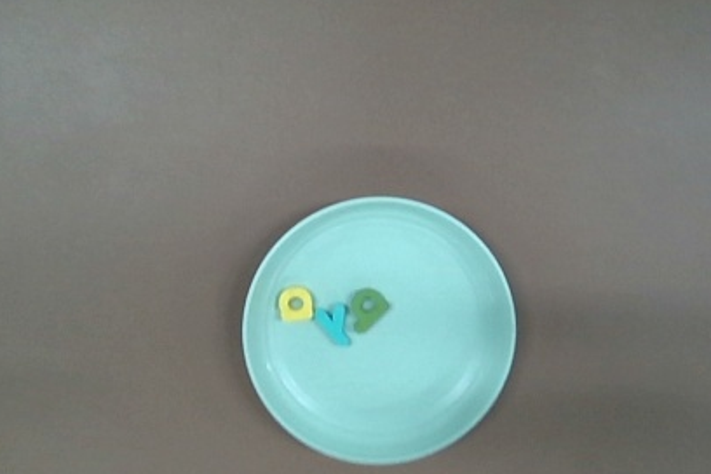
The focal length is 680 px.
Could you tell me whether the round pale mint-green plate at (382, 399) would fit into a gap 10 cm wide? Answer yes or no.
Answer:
No
